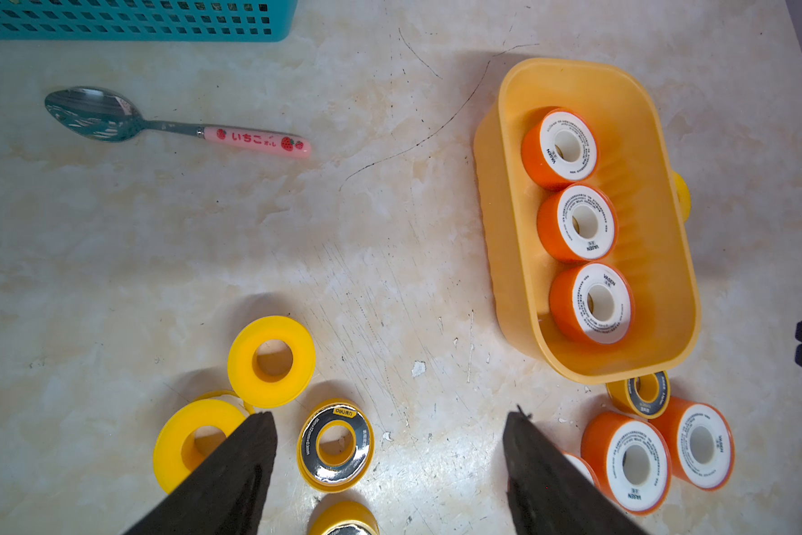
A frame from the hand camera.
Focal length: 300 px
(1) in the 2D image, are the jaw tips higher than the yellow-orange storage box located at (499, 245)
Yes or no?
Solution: No.
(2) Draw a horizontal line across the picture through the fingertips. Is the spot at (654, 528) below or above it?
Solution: Below.
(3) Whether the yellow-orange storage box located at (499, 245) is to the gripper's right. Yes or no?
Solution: Yes.
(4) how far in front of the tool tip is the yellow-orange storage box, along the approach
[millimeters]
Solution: 168 mm.
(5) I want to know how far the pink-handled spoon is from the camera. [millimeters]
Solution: 235 mm.
